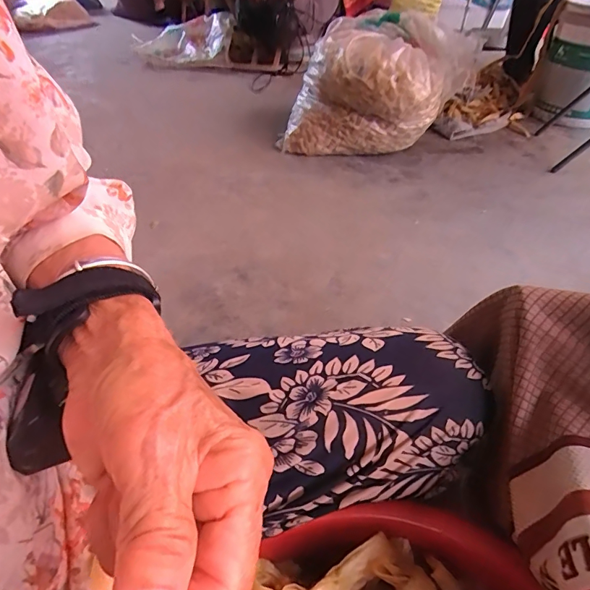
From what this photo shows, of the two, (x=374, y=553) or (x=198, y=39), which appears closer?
(x=374, y=553)

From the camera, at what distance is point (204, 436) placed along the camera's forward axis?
0.151m

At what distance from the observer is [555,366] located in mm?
252

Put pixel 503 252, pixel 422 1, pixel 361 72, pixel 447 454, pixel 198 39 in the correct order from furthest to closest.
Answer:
pixel 198 39 > pixel 422 1 > pixel 361 72 > pixel 503 252 > pixel 447 454

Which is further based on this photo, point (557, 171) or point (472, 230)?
point (557, 171)

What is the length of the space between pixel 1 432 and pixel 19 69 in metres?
0.161

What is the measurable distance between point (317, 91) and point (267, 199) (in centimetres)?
44.0

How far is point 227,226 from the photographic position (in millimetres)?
1133

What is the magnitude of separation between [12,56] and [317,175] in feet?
3.739

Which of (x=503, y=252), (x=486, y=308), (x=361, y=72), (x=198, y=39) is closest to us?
(x=486, y=308)

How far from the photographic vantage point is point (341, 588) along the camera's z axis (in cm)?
24.9

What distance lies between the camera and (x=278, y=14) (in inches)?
75.57

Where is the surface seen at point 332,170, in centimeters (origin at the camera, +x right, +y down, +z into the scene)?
(11.6, -38.4, 128.6)

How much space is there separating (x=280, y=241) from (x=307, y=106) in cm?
57.5

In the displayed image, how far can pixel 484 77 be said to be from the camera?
68.37 inches

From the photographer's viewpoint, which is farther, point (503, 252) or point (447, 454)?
point (503, 252)

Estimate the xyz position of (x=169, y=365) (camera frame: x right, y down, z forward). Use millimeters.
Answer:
(-49, 27, 162)

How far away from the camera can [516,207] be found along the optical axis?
1.130m

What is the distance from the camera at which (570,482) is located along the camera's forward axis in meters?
0.215

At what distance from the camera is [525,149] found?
4.579 ft

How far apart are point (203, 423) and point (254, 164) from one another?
130.6 cm

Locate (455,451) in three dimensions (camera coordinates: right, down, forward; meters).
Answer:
(0.104, 0.101, 0.267)

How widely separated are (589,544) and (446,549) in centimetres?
10.8
